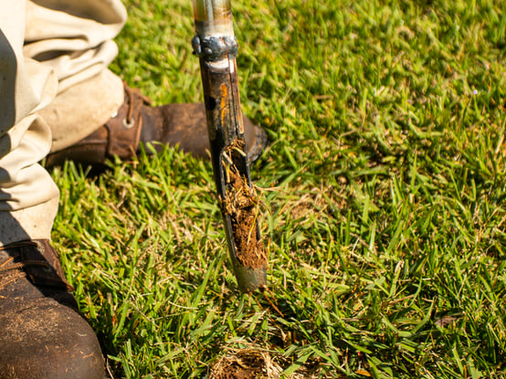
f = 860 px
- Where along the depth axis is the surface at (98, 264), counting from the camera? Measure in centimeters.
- Approximately 64.2 centimeters.
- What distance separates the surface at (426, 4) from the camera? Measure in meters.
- Close to 0.877 meters.
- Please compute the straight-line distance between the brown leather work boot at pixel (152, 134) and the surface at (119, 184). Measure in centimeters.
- It comes to 5.1 centimeters.
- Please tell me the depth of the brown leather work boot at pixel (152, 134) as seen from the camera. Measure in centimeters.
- Roughly 72.8 centimeters.
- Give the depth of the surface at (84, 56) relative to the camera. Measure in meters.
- The depth is 0.689 meters.
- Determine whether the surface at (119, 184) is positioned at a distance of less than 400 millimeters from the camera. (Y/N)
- N.
